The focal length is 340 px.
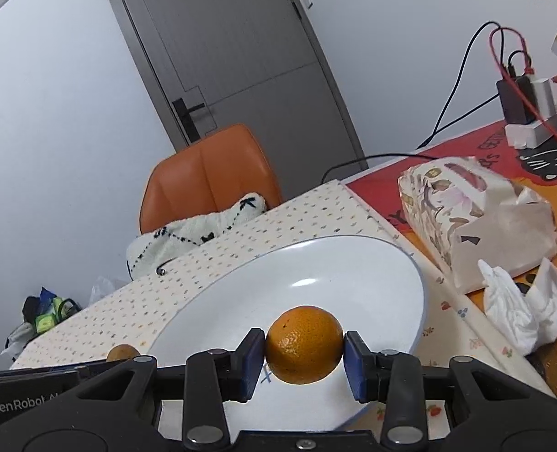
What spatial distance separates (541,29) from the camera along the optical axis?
42.0cm

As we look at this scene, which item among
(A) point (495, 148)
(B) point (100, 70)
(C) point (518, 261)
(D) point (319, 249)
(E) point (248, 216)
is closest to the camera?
(C) point (518, 261)

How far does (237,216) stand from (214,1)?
130.1cm

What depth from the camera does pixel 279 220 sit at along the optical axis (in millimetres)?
500

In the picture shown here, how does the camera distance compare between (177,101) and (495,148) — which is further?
(177,101)

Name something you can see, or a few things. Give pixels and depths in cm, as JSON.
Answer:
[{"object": "orange", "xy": [304, 344], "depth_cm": 12.6}]

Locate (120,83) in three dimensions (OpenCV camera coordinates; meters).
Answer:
(-0.816, -0.741, 1.511)

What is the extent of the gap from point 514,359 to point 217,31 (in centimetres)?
178.3

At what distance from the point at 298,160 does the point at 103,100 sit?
1.084 metres

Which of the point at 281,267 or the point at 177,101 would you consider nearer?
the point at 281,267

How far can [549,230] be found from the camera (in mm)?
179

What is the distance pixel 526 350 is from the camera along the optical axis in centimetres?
12.6

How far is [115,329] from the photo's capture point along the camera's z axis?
1.361 feet

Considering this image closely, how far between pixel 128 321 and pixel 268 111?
1441mm

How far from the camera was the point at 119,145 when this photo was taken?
1.603 meters

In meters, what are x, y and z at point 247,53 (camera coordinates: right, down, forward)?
(-0.166, -0.873, 1.563)

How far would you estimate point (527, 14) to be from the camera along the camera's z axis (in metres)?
0.433

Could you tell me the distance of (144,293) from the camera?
48.4 centimetres
